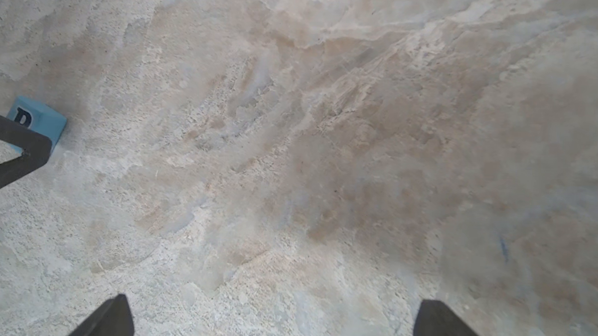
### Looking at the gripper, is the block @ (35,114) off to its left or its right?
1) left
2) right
1)

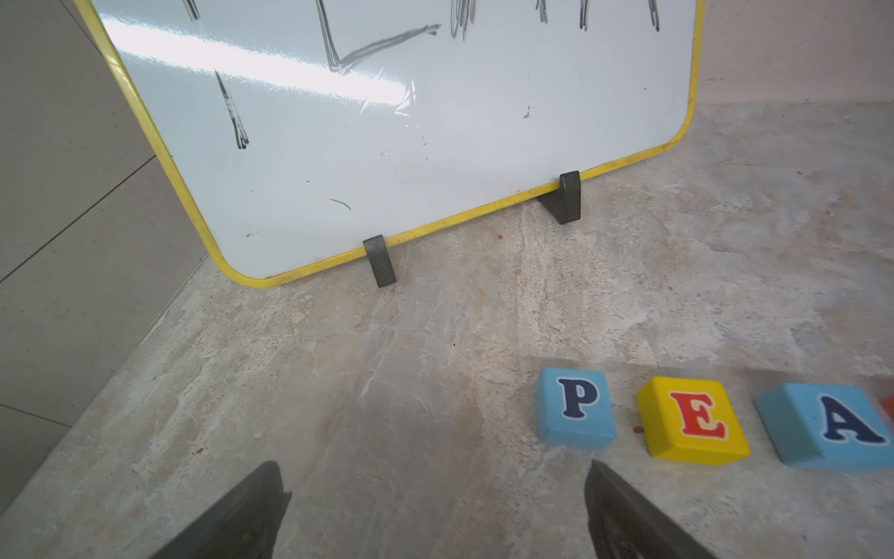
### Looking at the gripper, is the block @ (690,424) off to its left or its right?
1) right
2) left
1)

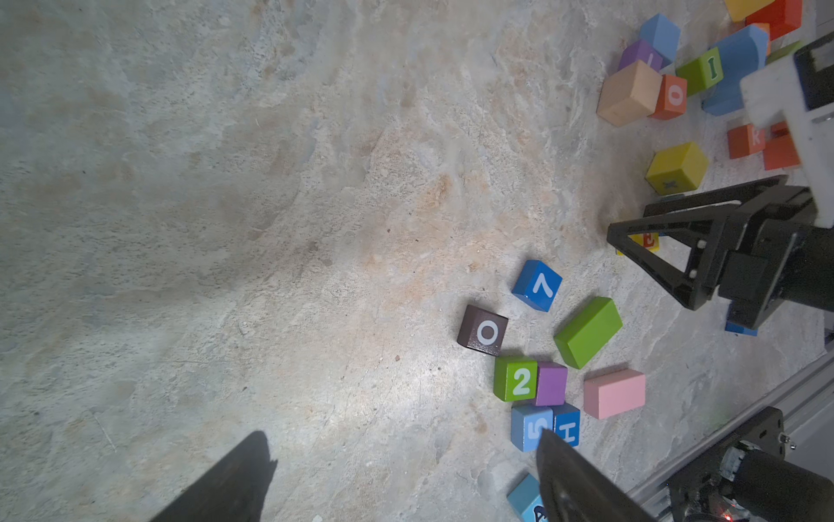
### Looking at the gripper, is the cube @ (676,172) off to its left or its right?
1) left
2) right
2)

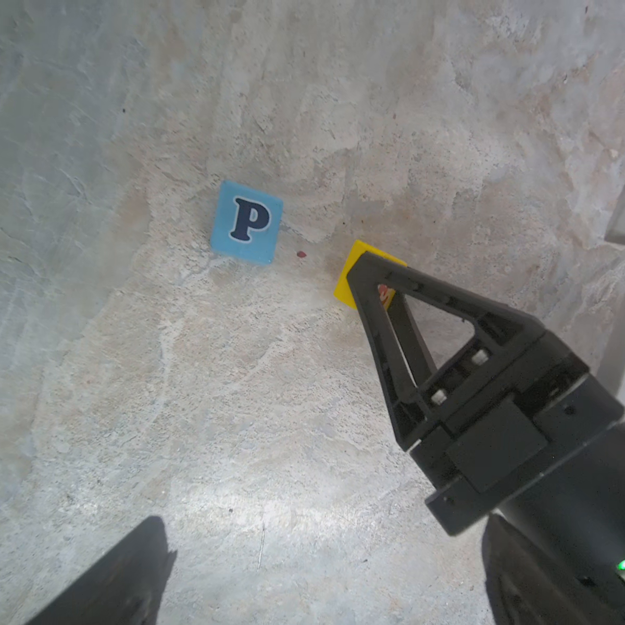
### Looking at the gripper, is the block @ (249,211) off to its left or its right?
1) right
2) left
2)

